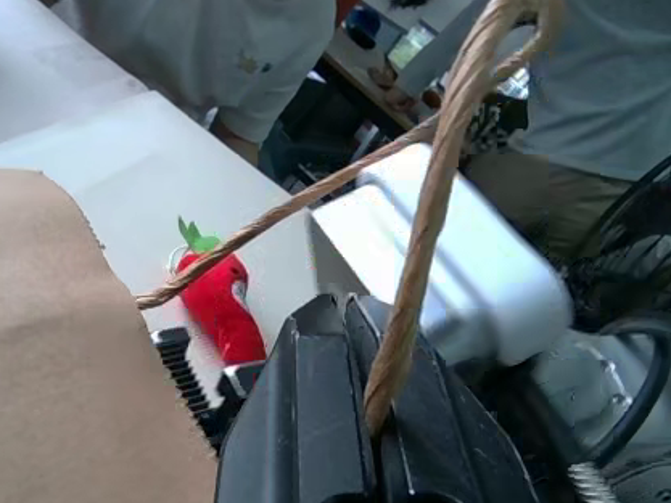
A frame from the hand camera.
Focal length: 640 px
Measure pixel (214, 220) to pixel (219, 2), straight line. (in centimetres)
39.1 centimetres.

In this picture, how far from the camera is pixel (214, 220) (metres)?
0.529 metres.

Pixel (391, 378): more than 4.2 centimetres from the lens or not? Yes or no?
Yes.

